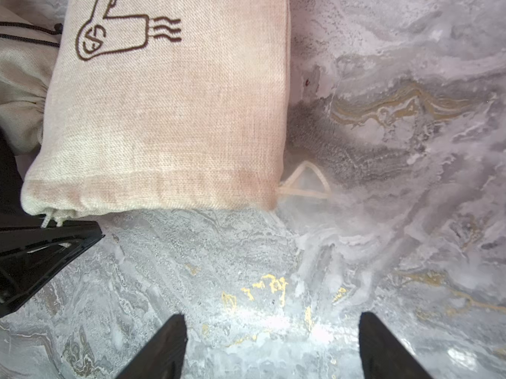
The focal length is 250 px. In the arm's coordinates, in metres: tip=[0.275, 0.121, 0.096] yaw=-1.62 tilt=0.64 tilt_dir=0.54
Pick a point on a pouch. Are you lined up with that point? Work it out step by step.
Pouch: at (172, 119)
Spot straight below the gripper: (319, 270)
Error right in the picture: about -0.070 m
Error up in the picture: about 0.089 m
Picture right, in the arm's axes = (cos(yaw), sin(yaw)) = (cos(-1.62), sin(-1.62)) = (-0.049, -0.999)
Picture up, in the arm's axes = (-sin(yaw), cos(yaw)) = (0.999, -0.049)
Move = error right * picture right + error up * picture up = -0.070 * (-0.049, -0.999) + 0.089 * (0.999, -0.049) = (0.092, 0.066) m
Goal = tip + move = (0.275, 0.121) + (0.092, 0.066) = (0.367, 0.187) m
Length of the move = sqrt(0.092^2 + 0.066^2) = 0.113 m
Lined up (within 0.02 m)? 0.113 >= 0.02, so no
